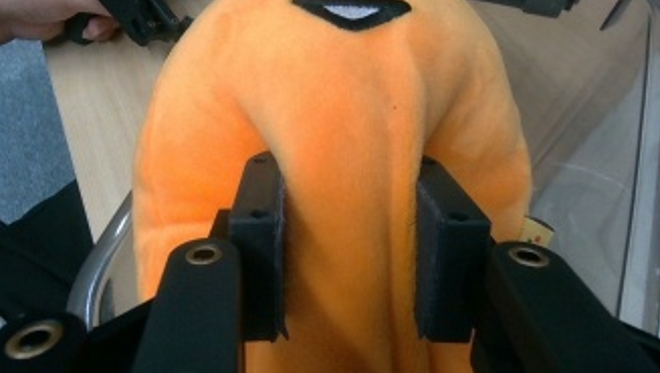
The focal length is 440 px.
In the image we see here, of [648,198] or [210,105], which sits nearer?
[210,105]

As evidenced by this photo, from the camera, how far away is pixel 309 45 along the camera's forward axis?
9.3 cm

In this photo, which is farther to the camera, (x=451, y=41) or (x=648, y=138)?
(x=648, y=138)

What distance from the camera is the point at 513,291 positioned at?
0.067 metres

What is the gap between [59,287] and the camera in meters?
0.307

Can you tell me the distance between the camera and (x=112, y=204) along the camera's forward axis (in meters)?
0.296

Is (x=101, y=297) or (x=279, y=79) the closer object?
(x=279, y=79)

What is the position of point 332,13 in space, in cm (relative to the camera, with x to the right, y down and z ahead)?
(0.0, -4.0, 9.8)

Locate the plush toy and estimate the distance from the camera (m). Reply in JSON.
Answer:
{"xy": [344, 97], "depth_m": 0.089}

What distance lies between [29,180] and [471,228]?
1188 mm

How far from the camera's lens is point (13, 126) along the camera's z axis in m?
1.079

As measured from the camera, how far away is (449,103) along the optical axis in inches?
4.41

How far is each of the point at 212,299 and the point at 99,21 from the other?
0.364 meters

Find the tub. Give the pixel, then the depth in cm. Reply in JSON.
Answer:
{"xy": [646, 77], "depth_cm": 16.7}

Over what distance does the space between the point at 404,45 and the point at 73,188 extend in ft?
1.132

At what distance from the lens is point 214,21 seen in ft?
0.367

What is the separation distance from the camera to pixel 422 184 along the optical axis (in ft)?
0.296

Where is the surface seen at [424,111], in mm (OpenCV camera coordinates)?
(20, -16, 95)

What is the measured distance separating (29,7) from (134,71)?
0.289 feet
